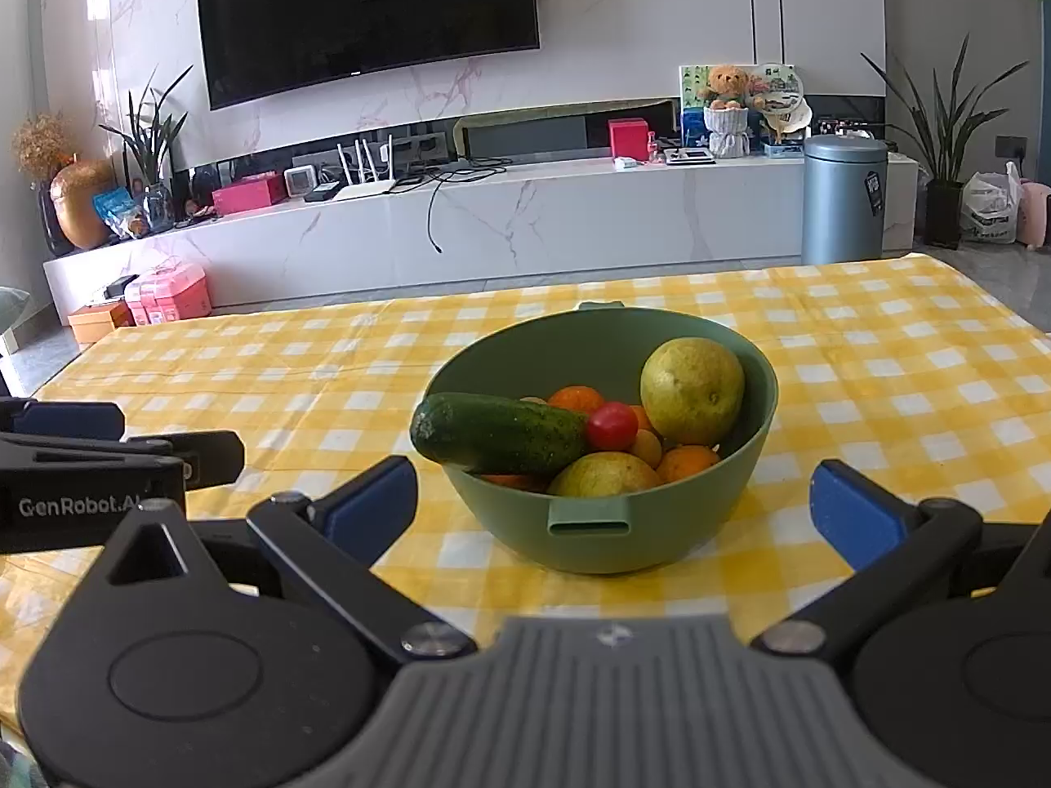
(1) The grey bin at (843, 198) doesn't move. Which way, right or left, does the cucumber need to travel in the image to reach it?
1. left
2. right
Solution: 2
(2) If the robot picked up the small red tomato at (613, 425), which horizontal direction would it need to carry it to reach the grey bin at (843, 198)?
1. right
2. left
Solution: 1
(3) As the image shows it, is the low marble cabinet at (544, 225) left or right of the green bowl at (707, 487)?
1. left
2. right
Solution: 1
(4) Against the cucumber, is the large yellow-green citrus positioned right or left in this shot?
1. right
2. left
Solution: 1
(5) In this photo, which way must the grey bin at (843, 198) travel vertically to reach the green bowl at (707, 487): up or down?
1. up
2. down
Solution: 2
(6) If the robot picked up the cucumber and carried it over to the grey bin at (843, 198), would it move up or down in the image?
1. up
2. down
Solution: 1
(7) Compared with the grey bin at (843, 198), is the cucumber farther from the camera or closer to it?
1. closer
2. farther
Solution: 1
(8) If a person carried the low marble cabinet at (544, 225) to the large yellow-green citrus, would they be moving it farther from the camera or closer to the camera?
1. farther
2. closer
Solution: 2
